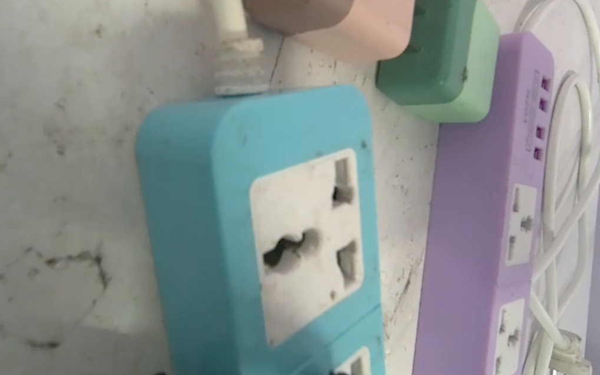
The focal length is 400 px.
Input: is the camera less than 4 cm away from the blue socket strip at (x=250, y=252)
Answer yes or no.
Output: No
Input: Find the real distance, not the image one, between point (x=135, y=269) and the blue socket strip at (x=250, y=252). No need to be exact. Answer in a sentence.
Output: Going straight from point (x=135, y=269) to the blue socket strip at (x=250, y=252) covers 3 cm.
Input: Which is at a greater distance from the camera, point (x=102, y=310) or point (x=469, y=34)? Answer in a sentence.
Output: Seen from the camera, of point (x=102, y=310) and point (x=469, y=34) the further one is point (x=469, y=34).
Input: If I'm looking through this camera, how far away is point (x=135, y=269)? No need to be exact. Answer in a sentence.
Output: Relative to the camera, point (x=135, y=269) sits at a depth of 9 cm.
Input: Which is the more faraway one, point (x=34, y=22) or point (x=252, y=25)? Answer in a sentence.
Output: Comparing how far point (x=34, y=22) and point (x=252, y=25) are from the camera, the farther is point (x=252, y=25).
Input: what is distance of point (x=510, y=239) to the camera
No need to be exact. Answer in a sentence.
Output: The distance from the camera to point (x=510, y=239) is 19 cm.
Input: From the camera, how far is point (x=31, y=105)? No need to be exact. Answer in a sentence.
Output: From the look of it, point (x=31, y=105) is 7 cm from the camera.
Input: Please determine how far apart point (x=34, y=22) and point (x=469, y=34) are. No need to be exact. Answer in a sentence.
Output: distance from point (x=34, y=22) to point (x=469, y=34) is roughly 13 cm
